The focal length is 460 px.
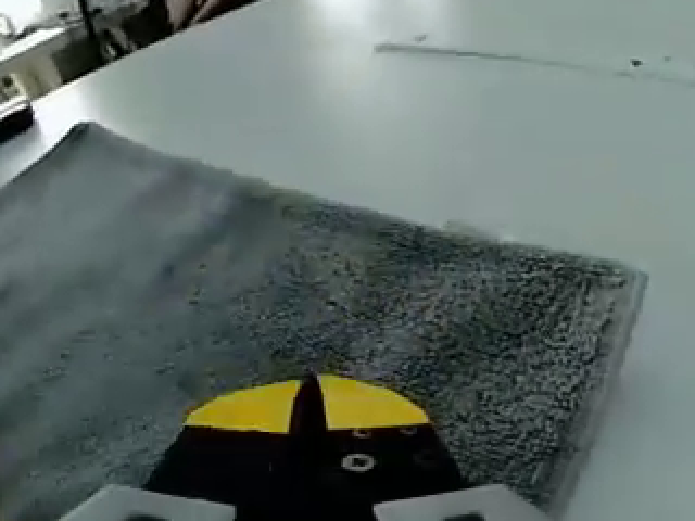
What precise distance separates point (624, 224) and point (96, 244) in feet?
0.77

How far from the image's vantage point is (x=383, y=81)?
1.038ft

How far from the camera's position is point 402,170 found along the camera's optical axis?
222 millimetres

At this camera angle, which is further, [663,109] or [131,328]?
[663,109]

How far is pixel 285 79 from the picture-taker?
35.9 centimetres

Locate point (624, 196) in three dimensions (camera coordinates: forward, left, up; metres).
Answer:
(0.176, -0.123, 0.022)

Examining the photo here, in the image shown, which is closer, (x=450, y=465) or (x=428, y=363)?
(x=450, y=465)

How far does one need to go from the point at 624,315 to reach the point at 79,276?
0.21 m

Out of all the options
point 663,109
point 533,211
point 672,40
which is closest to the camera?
point 533,211

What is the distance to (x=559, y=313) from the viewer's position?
0.14 m

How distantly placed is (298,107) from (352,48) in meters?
0.14

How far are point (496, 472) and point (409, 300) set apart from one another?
63 mm

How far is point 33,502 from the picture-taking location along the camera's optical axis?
0.327ft

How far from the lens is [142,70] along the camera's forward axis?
503mm

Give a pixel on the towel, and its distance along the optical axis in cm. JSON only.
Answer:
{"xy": [270, 298], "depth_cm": 15.7}

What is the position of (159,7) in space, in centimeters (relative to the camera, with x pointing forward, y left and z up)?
(185.0, 90.6, 121.2)

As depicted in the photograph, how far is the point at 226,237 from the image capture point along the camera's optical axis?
182 mm

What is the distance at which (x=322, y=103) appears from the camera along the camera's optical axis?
30.3 cm
